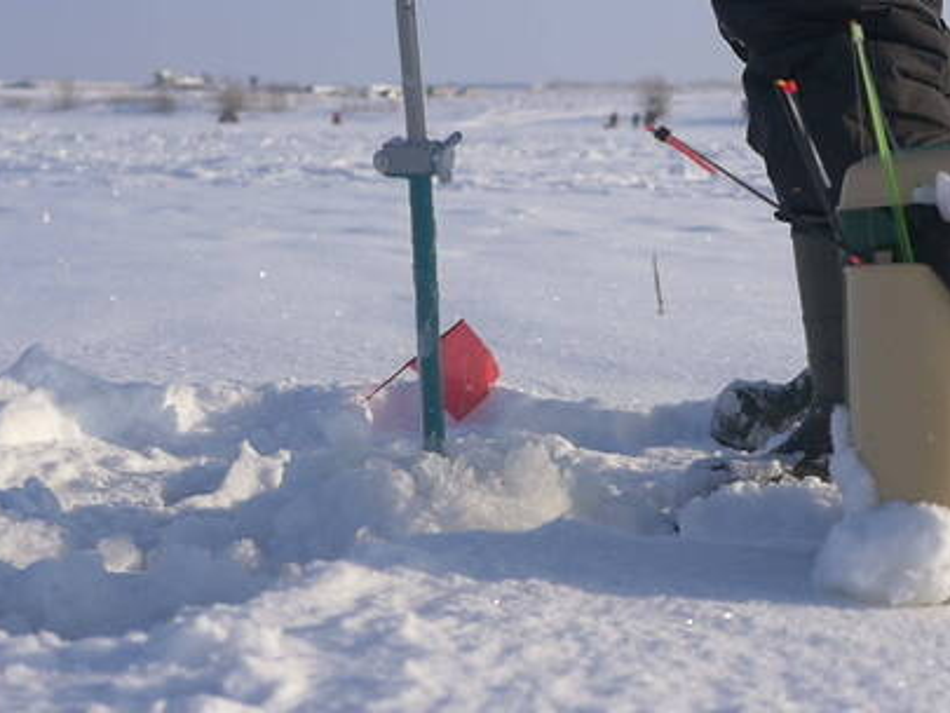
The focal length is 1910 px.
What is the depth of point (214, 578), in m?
1.76
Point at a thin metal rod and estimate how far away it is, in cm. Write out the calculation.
Pixel: (707, 163)
Opposite edges: (648, 127), (777, 207)
Size in the image = √((777 − 648)² + (207 − 127)²) = 152 px
Actual size ≈ 16.2 cm
Depth = focal length × actual size ÷ size in the image = 1910 × 16.2 ÷ 152 = 203.6 cm
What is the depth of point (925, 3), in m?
2.22
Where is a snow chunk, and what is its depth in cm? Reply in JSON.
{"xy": [904, 542], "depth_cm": 167.3}
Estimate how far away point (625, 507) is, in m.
2.07
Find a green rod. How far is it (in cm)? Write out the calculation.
Pixel: (883, 146)
Opposite edges: (855, 22), (908, 261)
Size in the image = √((908 − 855)² + (261 − 22)²) = 245 px
Actual size ≈ 22.2 cm
Depth = focal length × actual size ÷ size in the image = 1910 × 22.2 ÷ 245 = 173.1 cm
